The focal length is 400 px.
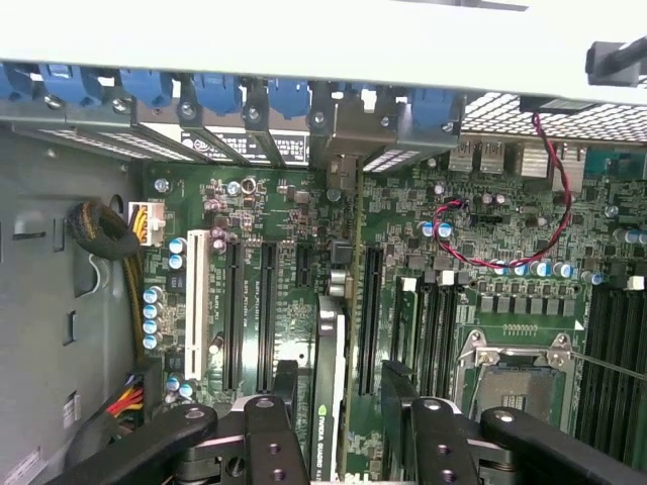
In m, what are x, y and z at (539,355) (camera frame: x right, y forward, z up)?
(0.133, 0.242, -0.066)

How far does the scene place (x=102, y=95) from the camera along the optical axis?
0.119 metres

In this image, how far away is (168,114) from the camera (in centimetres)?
12.6

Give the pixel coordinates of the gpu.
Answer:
(326, 375)

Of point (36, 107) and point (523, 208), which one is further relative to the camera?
point (523, 208)

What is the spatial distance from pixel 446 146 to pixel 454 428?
8.3 centimetres

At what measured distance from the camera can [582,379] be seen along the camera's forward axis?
0.824 feet

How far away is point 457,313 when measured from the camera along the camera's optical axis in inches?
9.60

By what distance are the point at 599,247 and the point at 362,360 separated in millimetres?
163

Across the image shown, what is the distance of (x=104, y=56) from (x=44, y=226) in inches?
4.19

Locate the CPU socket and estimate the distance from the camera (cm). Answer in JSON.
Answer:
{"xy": [516, 365], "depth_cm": 24.6}

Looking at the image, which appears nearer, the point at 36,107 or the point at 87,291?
the point at 36,107

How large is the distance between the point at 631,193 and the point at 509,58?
218 millimetres

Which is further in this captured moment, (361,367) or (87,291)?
(361,367)

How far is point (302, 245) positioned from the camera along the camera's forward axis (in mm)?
235

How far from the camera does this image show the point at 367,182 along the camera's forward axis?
235 millimetres

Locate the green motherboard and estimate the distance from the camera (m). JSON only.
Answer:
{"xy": [254, 202], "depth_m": 0.234}

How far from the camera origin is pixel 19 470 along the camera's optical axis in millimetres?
150

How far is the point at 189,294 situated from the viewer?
0.225 metres

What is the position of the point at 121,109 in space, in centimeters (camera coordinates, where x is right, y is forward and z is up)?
(-6.2, 12.1, 4.2)
